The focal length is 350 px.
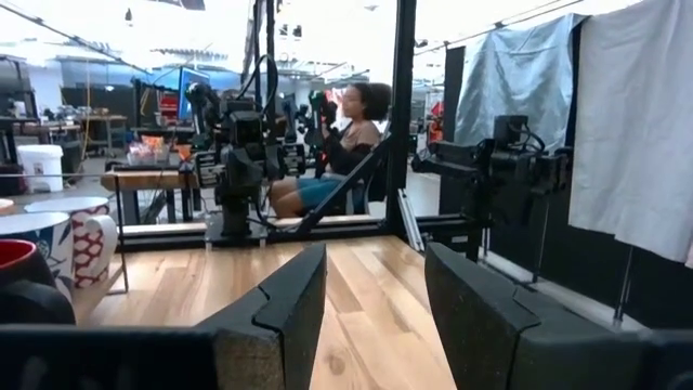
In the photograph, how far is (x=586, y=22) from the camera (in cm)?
186.2

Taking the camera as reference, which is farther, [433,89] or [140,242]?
[433,89]

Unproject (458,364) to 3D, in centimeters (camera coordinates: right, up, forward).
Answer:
(2.6, -4.0, 8.4)

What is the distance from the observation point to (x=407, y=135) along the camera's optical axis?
0.799 meters

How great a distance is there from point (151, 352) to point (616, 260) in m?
2.512

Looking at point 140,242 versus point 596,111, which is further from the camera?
point 596,111

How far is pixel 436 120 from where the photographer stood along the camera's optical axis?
343.3 cm

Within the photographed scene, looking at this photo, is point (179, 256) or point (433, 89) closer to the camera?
point (179, 256)

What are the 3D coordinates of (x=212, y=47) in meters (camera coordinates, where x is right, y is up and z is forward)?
(-1.566, 1.739, 4.012)

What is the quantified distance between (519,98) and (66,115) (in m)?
4.688

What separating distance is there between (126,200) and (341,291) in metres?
1.538

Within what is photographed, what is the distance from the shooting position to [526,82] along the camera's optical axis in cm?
209.9

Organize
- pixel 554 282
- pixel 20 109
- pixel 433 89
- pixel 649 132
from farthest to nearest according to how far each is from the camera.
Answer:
pixel 20 109, pixel 433 89, pixel 554 282, pixel 649 132

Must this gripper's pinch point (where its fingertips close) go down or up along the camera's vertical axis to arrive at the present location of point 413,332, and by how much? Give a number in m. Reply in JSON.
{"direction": "down", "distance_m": 0.155}

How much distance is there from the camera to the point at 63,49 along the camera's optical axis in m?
3.790

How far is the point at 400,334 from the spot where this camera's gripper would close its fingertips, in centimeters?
37.8

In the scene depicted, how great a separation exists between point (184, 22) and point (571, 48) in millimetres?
3816

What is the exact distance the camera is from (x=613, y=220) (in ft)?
5.944

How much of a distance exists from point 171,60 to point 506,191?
166.81 inches

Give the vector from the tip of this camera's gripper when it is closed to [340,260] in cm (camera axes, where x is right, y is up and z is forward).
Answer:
(-2.6, -10.1, 57.2)

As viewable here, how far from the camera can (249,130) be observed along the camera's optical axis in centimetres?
59.2

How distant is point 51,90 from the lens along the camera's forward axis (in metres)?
3.917

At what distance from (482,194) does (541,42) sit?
169.3cm

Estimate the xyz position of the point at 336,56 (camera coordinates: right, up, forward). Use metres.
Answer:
(-0.158, 1.756, 4.348)

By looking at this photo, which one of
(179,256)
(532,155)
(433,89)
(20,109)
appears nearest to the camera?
(179,256)

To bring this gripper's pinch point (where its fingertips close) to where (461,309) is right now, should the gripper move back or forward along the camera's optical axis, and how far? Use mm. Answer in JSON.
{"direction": "back", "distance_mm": 29}

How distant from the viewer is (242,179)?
56.4 cm
